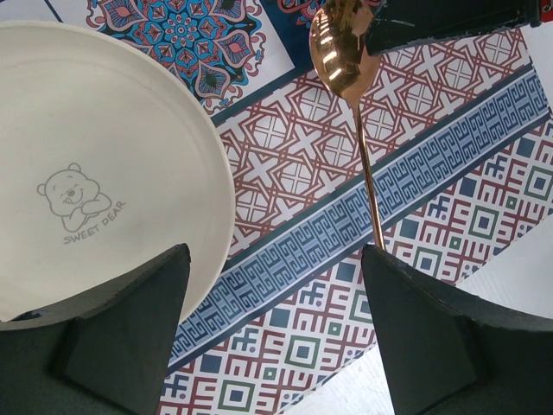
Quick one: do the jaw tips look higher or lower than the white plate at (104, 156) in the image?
In the image, the jaw tips appear lower than the white plate at (104, 156).
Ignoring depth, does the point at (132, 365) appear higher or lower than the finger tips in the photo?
The point at (132, 365) is lower in the photo.
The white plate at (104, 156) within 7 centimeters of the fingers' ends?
No.
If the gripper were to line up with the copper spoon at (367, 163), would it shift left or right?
The answer is right.
